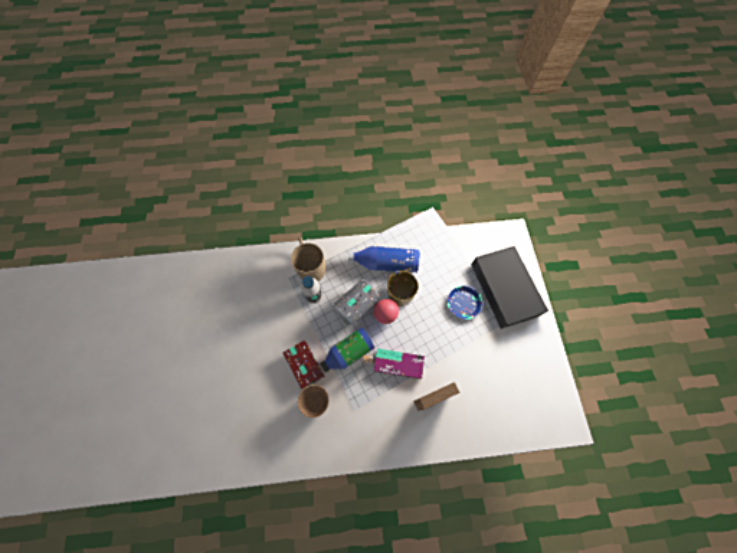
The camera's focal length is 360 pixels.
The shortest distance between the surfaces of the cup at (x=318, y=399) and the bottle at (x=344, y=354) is 36mm.
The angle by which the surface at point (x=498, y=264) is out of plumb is 90°.
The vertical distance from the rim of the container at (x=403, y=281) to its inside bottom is 62mm.
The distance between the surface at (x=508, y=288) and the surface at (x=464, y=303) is 122mm.
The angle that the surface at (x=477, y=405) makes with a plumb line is 90°.
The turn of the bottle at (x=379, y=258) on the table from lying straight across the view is 4°.
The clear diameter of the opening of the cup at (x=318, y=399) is 70mm.
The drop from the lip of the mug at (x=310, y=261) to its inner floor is 95mm.
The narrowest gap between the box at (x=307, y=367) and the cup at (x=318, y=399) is 12mm.
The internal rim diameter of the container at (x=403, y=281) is 79mm.
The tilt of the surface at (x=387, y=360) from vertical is 90°.
